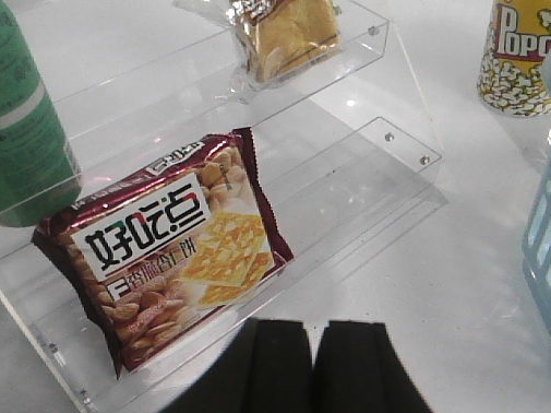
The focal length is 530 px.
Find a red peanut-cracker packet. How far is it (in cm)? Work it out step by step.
Pixel: (174, 245)
Edges: (80, 299), (260, 188)
Apparent size = √((260 - 80)² + (299 - 188)²) = 211 px
Actual size ≈ 13.4 cm
Distance from the camera = focal length · actual size / apparent size = 530 · 13.4 / 211 = 33.7 cm
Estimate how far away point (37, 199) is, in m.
0.309
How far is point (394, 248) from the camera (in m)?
0.450
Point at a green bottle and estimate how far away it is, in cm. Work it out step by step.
Pixel: (21, 164)
Edges: (22, 37), (22, 225)
Apparent size = 225 - 37 = 188 px
Actual size ≈ 10.4 cm
Distance from the camera = focal length · actual size / apparent size = 530 · 10.4 / 188 = 29.3 cm
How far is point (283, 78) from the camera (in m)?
0.407
